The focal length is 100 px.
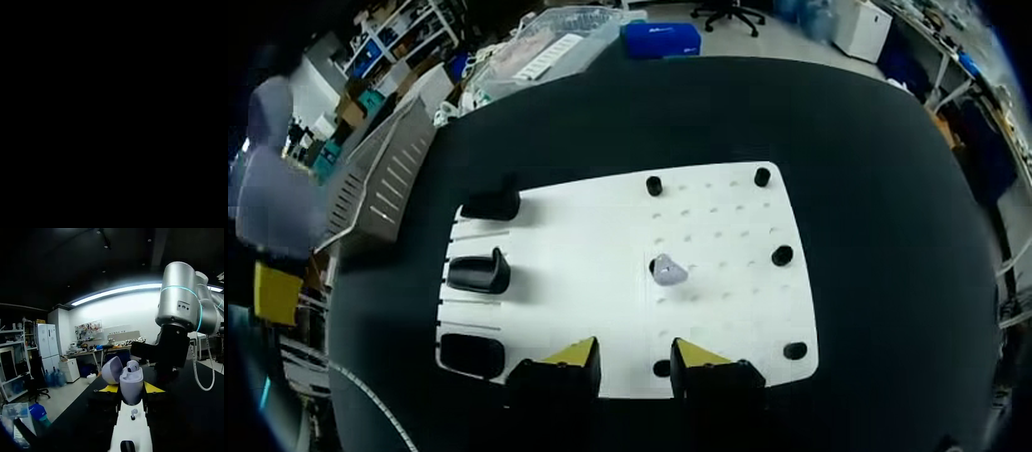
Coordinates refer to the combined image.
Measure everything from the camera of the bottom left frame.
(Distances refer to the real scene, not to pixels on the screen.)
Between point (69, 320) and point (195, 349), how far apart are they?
4573 mm

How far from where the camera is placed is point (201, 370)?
33.6 centimetres

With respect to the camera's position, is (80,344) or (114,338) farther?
(80,344)

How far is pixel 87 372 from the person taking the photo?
279.8 centimetres

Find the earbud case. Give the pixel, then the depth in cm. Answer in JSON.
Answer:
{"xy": [131, 386], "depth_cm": 8.4}

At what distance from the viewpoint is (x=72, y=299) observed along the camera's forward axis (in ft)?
10.807

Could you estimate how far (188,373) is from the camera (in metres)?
0.372

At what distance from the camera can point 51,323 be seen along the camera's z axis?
11.190 ft

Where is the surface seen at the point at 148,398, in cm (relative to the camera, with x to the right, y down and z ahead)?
(2.9, 4.9, 6.8)

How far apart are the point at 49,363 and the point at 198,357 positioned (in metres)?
4.702

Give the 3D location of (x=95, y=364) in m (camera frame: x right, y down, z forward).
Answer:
(-0.566, 0.792, 3.165)

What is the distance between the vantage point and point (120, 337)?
3153 mm

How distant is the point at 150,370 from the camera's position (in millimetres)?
564

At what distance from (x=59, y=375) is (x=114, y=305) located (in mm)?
2784

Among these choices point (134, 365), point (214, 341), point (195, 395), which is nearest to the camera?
point (134, 365)

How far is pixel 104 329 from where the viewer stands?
3353 millimetres

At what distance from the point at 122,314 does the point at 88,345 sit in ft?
5.267
